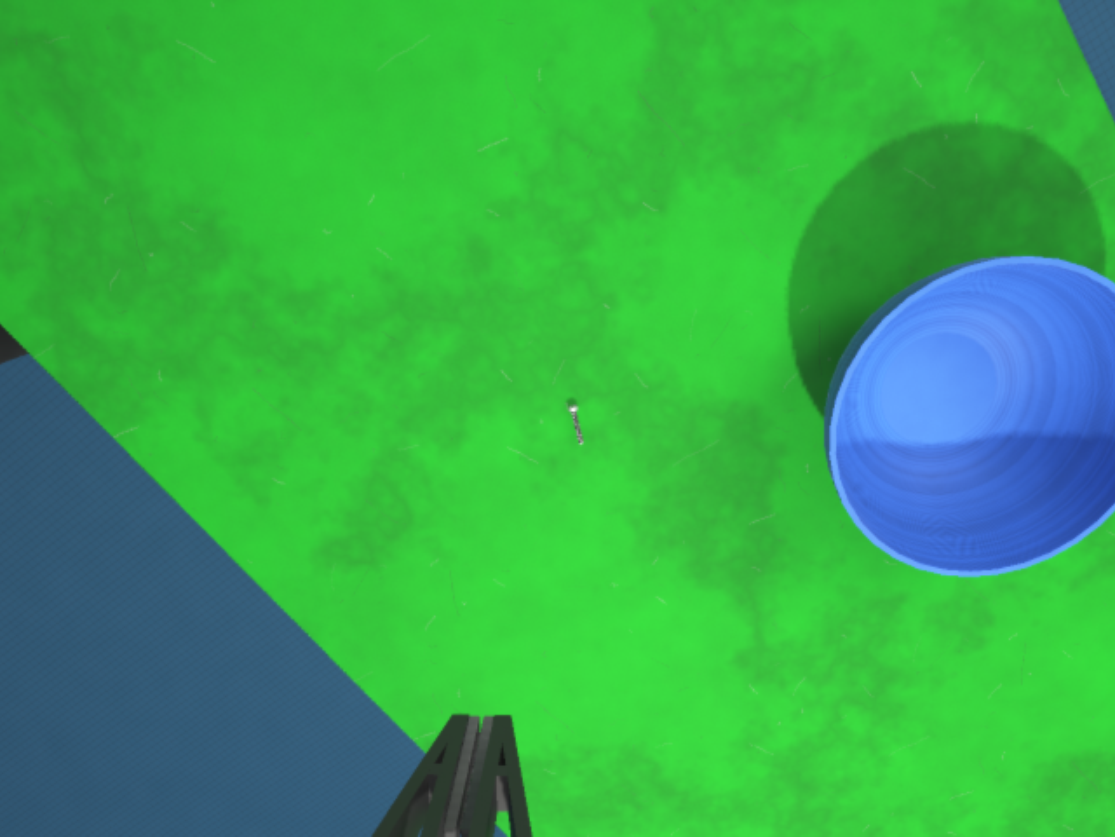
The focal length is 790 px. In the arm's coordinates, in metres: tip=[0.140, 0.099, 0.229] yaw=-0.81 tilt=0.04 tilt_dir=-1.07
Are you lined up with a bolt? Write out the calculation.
Bolt: pixel (575, 421)
Going straight down, the gripper lands at: (533, 377)
Error right in the image ≈ 0.024 m
Error up in the image ≈ -0.024 m
Image right, in the arm's axes = (cos(yaw), sin(yaw)) = (cos(-0.81), sin(-0.81)) = (0.689, -0.724)
Image up, in the arm's axes = (-sin(yaw), cos(yaw)) = (0.724, 0.689)
Move = error right * image right + error up * image up = 0.024 * (0.689, -0.724) + (-0.024) * (0.724, 0.689) = (-0.001, -0.034) m
Goal = tip + move = (0.140, 0.099) + (-0.001, -0.034) = (0.139, 0.065) m
Length of the move = sqrt((-0.001)^2 + (-0.034)^2) = 0.034 m
Lined up (within 0.02 m)? 0.034 >= 0.02, so no
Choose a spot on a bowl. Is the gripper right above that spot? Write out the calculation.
Bowl: pixel (993, 414)
Going straight down, the gripper lands at: (533, 377)
Error right in the image ≈ 0.261 m
Error up in the image ≈ -0.018 m
Image right, in the arm's axes = (cos(yaw), sin(yaw)) = (cos(-0.81), sin(-0.81)) = (0.689, -0.724)
Image up, in the arm's axes = (-sin(yaw), cos(yaw)) = (0.724, 0.689)
Move = error right * image right + error up * image up = 0.261 * (0.689, -0.724) + (-0.018) * (0.724, 0.689) = (0.167, -0.201) m
Goal = tip + move = (0.140, 0.099) + (0.167, -0.201) = (0.307, -0.102) m
Length of the move = sqrt(0.167^2 + (-0.201)^2) = 0.261 m
Lined up (within 0.02 m)? 0.261 >= 0.02, so no
